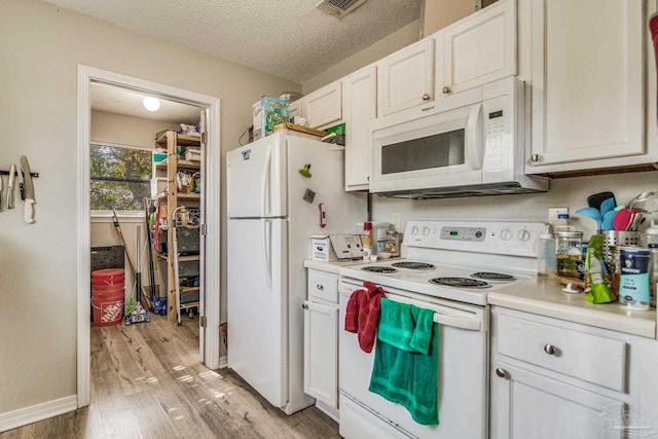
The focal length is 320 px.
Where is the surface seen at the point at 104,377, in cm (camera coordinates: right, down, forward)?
(-169, 119, 242)

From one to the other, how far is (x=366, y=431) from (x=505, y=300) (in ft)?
3.28

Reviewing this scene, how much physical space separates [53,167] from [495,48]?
2.56 metres

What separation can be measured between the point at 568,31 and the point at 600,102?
0.32 metres

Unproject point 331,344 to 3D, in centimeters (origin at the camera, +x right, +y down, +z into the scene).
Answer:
(1, 71, 182)

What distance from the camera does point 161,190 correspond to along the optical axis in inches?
162

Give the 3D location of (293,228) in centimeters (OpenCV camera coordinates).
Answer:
(-22, 6, 199)

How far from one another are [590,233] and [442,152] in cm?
74

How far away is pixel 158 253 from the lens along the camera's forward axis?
4.15 meters

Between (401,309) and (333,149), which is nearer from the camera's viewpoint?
(401,309)

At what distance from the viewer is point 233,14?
2131 mm

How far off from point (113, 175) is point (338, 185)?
3643 millimetres

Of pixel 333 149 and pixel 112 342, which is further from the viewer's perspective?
pixel 112 342

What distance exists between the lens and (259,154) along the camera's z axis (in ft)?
6.90

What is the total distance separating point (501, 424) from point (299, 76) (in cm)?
301

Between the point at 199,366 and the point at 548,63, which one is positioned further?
the point at 199,366

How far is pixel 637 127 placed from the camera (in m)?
1.11

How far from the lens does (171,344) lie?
10.0 feet

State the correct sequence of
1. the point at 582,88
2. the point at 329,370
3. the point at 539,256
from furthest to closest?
the point at 329,370
the point at 539,256
the point at 582,88

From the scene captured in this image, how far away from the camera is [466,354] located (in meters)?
1.21

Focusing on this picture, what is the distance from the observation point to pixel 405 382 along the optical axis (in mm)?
1378

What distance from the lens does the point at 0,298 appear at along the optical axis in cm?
188

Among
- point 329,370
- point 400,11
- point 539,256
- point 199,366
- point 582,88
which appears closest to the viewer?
point 582,88
